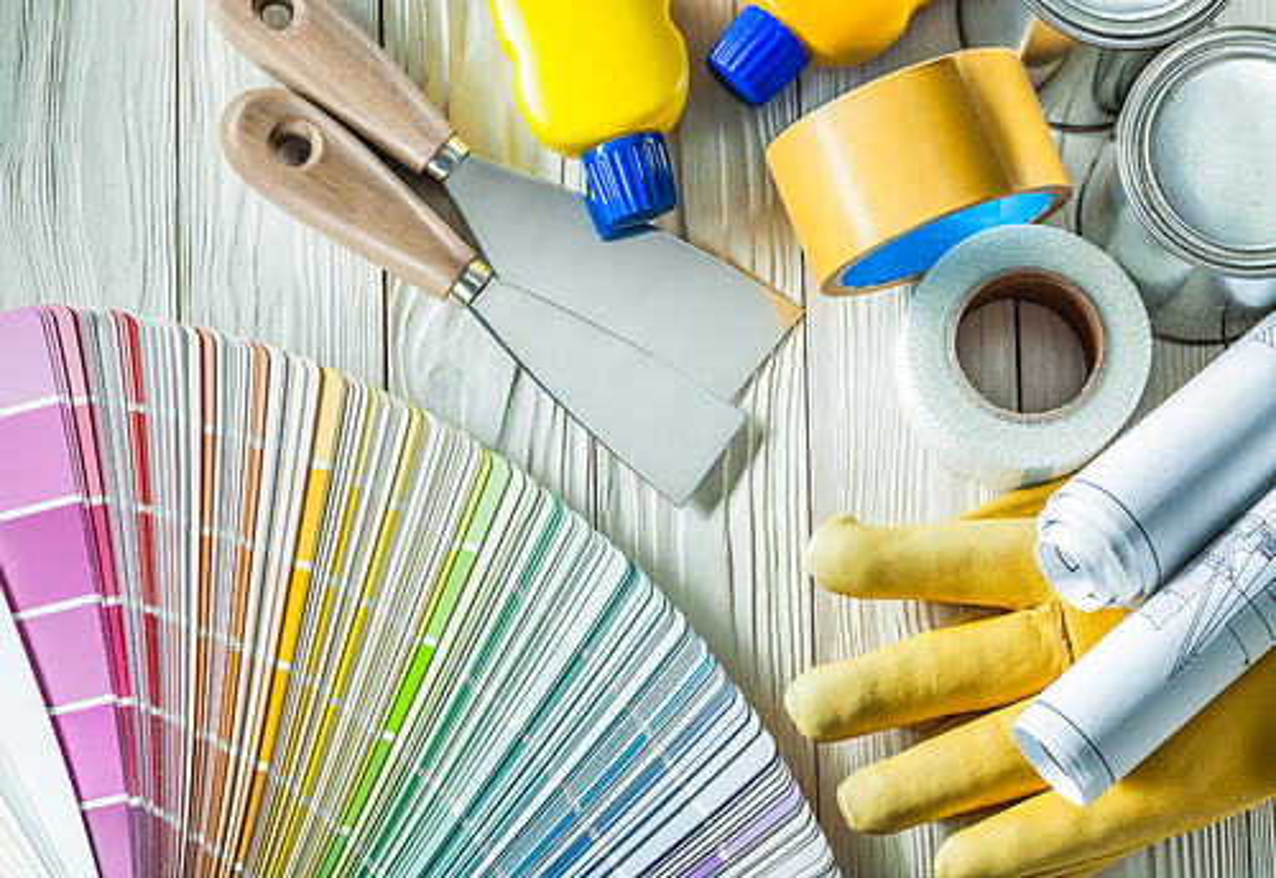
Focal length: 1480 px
(1) Let me know the depth of the blue bottle cap at x=629, y=182. Answer in meters.
Solution: 0.520
(2) Along the viewing direction, how far away is the scraper wooden handle at x=340, y=187? Answer in meters.
Solution: 0.524
(3) Report the depth value at the white adhesive tape roll at x=1065, y=297. Answer in meters.
Solution: 0.514
(4) How far back from the lens is the yellow masking tape roll at x=917, y=167? Answer in meters.
Solution: 0.480
